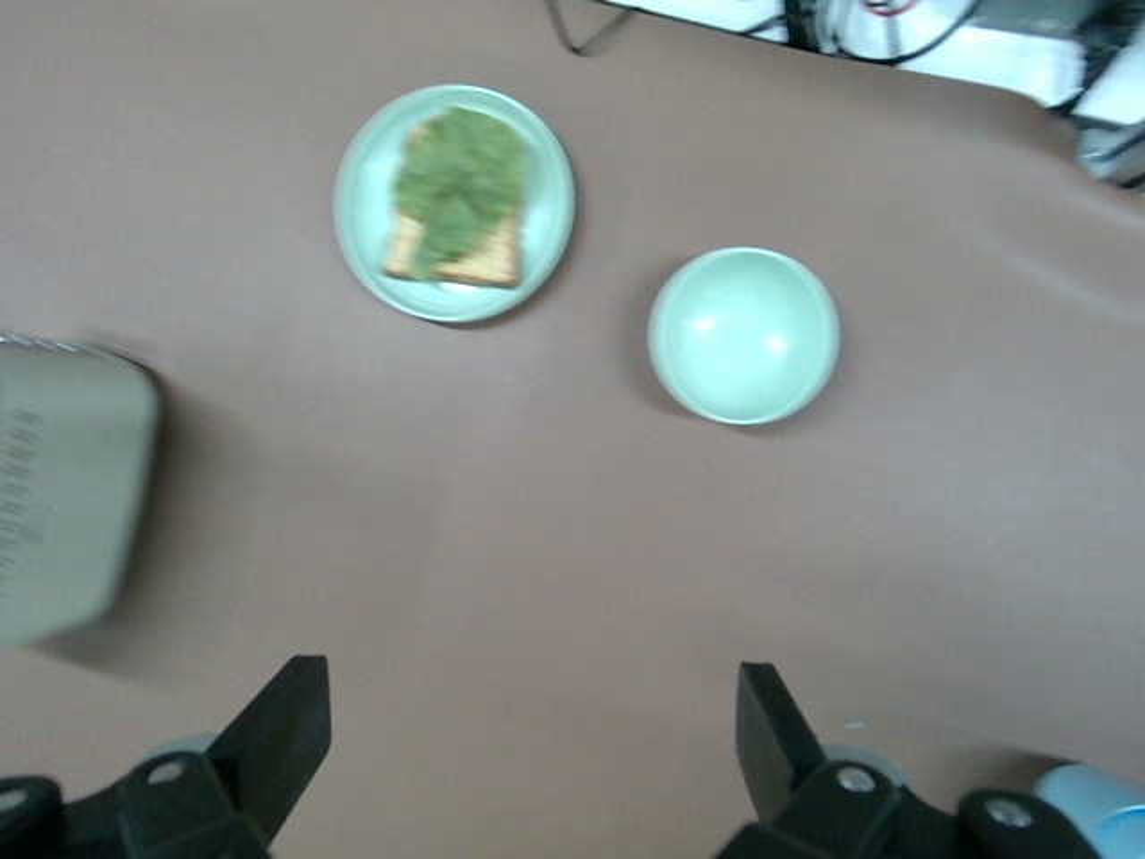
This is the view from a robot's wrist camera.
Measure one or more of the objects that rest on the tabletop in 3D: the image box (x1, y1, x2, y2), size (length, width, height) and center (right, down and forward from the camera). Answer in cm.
mint green bowl: [648, 247, 839, 424], [14.2, 13.3, 4.7], [13.5, -7.3, 55.9] cm
mint green plate: [335, 86, 574, 322], [19.9, 19.4, 2.7], [-10.0, -19.1, 59.5] cm

